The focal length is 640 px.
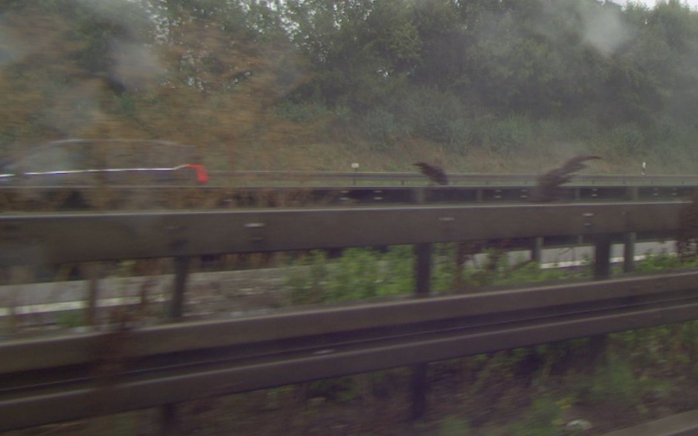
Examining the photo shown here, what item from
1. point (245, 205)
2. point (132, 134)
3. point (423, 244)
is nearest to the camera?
point (423, 244)

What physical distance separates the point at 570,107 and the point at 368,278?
1402 inches

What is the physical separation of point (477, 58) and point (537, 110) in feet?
20.6

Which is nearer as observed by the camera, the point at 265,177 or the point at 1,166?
the point at 1,166

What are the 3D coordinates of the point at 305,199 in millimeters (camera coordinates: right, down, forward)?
(-226, -101, 3568)

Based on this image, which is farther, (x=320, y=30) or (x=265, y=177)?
(x=320, y=30)

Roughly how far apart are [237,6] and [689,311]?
2903 cm

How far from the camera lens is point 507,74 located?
3669cm

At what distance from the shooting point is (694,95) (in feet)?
140

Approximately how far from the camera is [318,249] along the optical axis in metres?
3.11

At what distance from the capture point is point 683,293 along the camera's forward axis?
391cm

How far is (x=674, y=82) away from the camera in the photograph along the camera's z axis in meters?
40.4

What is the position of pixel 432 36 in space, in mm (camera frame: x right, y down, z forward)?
(4490, -9442, 33947)

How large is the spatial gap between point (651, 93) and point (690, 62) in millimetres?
3733

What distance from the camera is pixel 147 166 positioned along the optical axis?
3813 mm

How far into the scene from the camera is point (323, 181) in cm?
355

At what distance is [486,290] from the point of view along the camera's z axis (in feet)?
15.7

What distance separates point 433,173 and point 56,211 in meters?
3.30

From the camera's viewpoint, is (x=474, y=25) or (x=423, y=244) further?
(x=474, y=25)

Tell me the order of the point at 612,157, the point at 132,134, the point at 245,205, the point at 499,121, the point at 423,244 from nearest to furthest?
the point at 423,244
the point at 132,134
the point at 245,205
the point at 499,121
the point at 612,157

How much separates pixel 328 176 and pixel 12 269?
58.0 inches

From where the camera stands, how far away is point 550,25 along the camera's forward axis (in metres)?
34.7

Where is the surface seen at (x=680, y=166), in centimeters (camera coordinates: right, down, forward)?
(1948, -280, 3550)
